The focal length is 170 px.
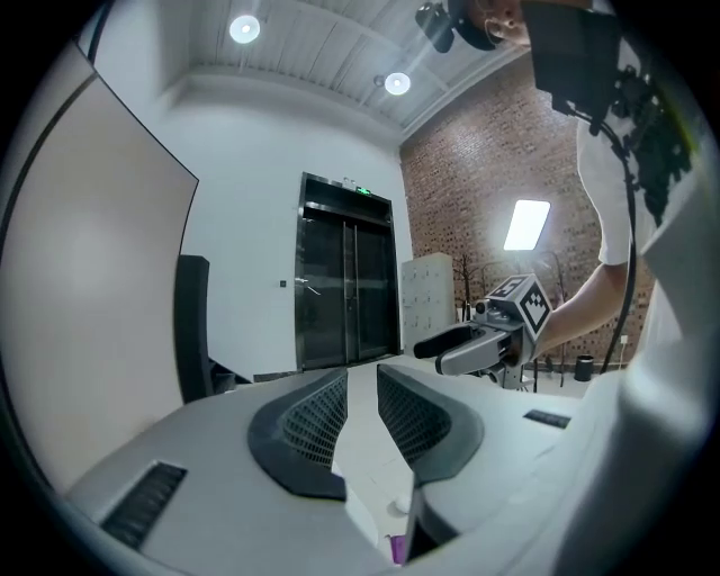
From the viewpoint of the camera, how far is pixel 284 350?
2.150 m

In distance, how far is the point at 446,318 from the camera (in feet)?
8.348

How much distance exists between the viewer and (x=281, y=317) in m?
2.201

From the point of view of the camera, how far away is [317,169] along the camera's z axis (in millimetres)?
2690

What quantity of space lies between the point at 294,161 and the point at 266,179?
0.644 metres

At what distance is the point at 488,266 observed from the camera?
2.253 meters

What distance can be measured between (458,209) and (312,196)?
2.608 m

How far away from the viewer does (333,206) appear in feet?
9.508

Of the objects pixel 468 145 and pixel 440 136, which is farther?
pixel 440 136

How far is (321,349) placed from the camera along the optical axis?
256.3cm

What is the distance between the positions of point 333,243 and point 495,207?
273.2cm

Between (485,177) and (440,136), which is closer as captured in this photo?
(485,177)

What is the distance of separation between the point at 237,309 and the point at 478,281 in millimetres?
3520

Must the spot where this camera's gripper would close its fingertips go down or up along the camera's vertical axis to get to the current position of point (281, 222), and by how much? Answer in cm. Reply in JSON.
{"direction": "up", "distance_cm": 98.7}

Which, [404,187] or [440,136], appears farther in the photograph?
[404,187]

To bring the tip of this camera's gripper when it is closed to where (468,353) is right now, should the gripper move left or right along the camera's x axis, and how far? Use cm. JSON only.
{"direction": "right", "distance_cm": 11.4}

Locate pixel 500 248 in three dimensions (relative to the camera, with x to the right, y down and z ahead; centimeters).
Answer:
(206.9, -54.4, 209.7)

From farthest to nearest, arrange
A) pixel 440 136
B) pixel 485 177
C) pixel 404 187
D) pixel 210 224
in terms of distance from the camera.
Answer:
pixel 404 187, pixel 440 136, pixel 485 177, pixel 210 224

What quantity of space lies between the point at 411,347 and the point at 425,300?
0.939m

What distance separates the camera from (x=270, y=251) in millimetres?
2211

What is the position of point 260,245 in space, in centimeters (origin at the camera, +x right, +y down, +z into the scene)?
(-141.2, -54.1, 214.5)

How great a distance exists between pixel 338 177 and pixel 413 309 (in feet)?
9.451

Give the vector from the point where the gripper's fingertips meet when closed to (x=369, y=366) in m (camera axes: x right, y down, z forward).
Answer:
(0.129, 1.328, 2.585)

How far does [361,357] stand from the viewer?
2.906 meters

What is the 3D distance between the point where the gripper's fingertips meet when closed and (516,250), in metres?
1.559

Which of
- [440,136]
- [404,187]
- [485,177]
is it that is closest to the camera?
[485,177]

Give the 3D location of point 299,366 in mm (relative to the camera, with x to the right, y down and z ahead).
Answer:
(-879, 1170, 2210)
